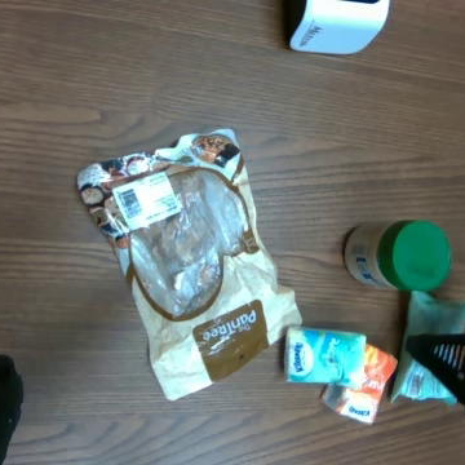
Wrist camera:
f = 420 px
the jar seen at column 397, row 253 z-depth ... 14.7 in
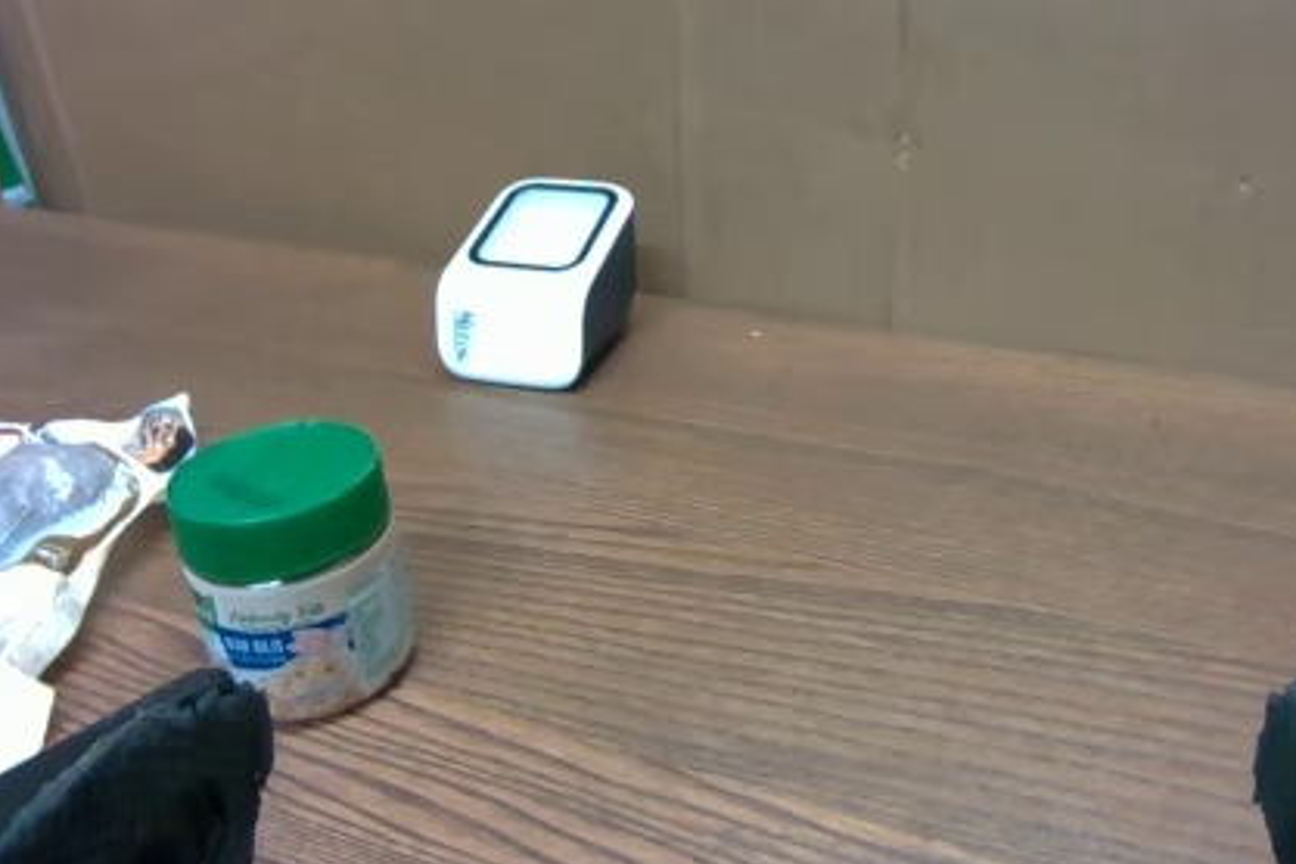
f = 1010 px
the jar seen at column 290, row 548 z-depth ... 12.2 in
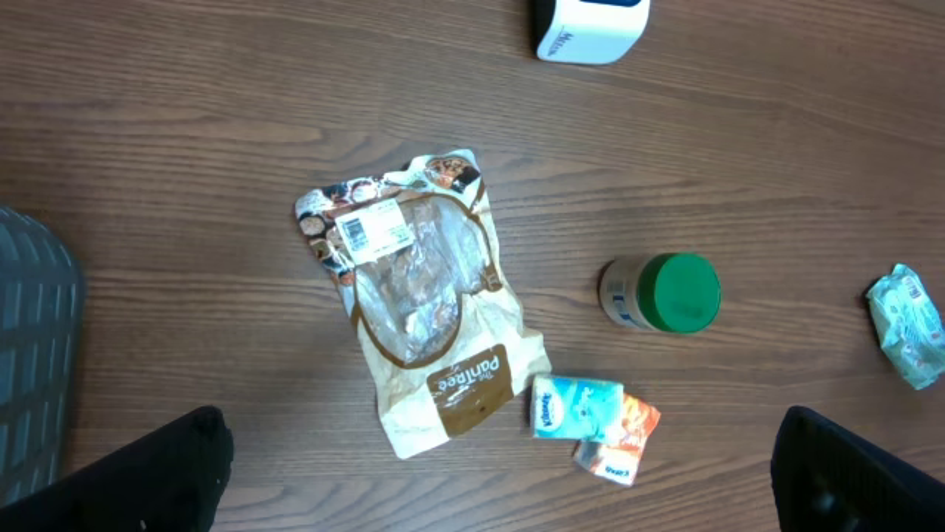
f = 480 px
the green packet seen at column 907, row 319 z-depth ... 21.0 in
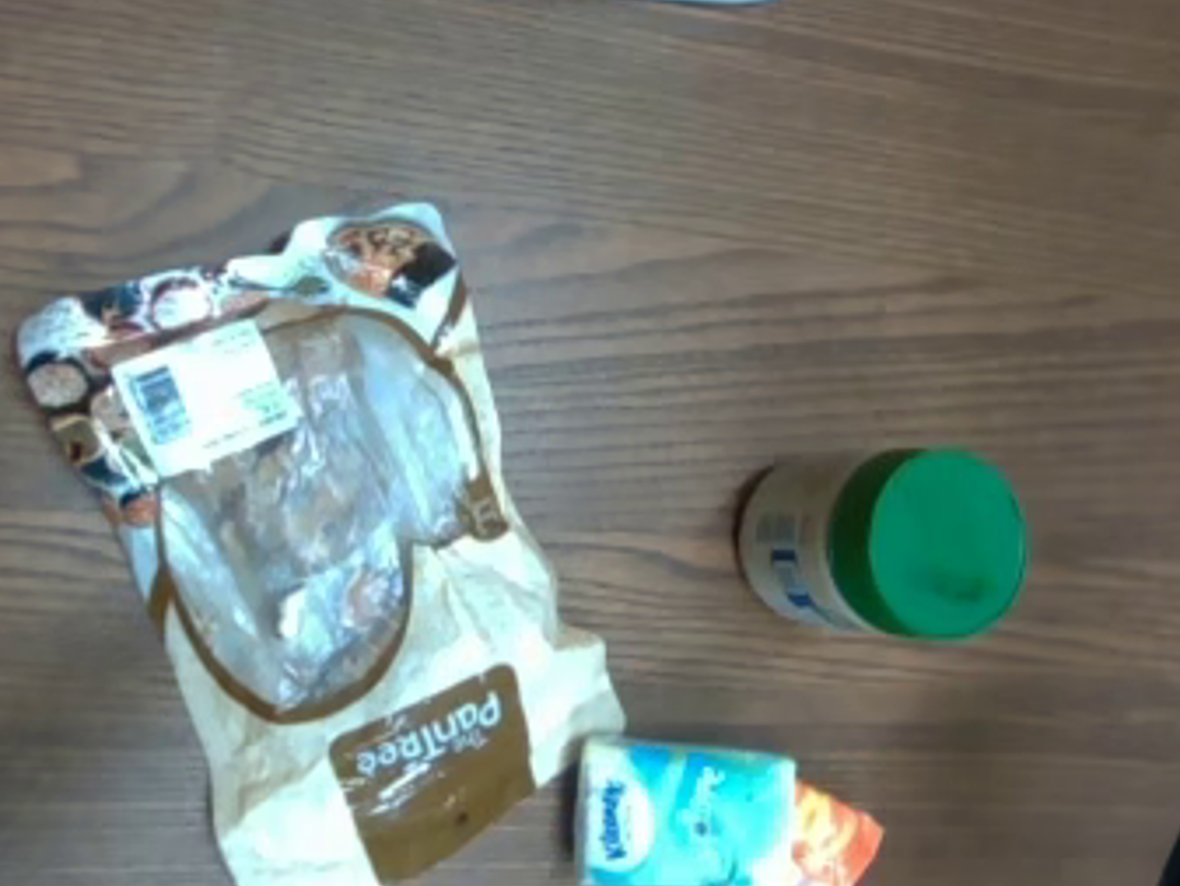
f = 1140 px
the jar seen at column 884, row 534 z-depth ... 14.7 in
